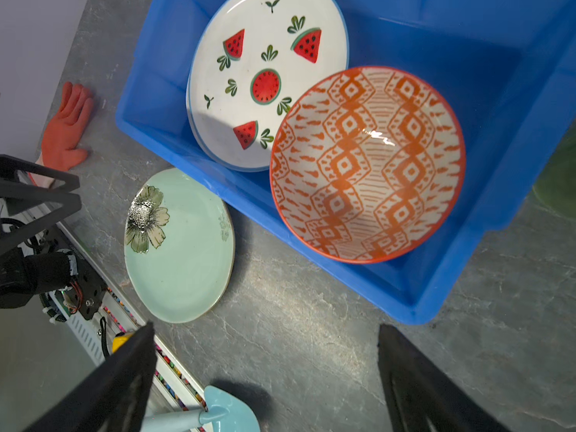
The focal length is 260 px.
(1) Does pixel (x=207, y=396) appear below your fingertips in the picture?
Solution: Yes.
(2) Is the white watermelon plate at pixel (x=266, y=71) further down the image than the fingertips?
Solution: No.
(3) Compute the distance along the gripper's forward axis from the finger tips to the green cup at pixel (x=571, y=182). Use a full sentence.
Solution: The forward distance from the fingertips along the gripper's axis to the green cup at pixel (x=571, y=182) is 130 mm.
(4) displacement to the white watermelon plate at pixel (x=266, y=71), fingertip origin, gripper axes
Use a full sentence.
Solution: In the end effector's own frame, reaching the white watermelon plate at pixel (x=266, y=71) takes a move of 4 mm to the right, 70 mm up and 267 mm forward.
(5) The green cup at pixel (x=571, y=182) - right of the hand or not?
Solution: yes
